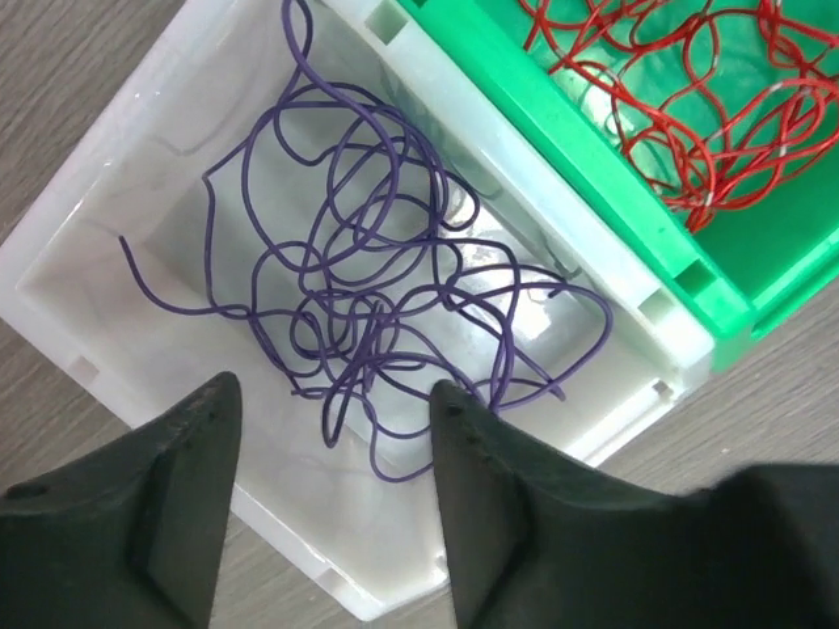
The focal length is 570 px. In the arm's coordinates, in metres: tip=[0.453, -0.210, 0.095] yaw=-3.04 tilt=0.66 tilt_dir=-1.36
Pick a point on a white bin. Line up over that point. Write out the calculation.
White bin: pixel (49, 250)
Going straight down, the gripper lands at: (349, 327)
Offset right in the image ≈ -0.071 m
Offset up in the image ≈ 0.035 m
Image right, in the arm's axes = (cos(yaw), sin(yaw)) = (cos(-3.04), sin(-3.04)) = (-0.995, -0.101)
Image up, in the arm's axes = (-sin(yaw), cos(yaw)) = (0.101, -0.995)
Move = offset right × image right + offset up × image up = -0.071 × (-0.995, -0.101) + 0.035 × (0.101, -0.995) = (0.074, -0.028) m
Goal = tip + move = (0.453, -0.210) + (0.074, -0.028) = (0.527, -0.238) m
Length of the move = √(0.074² + (-0.028)²) = 0.079 m
Lined up before moving (within 0.02 m)? 0.079 ≥ 0.02, so no
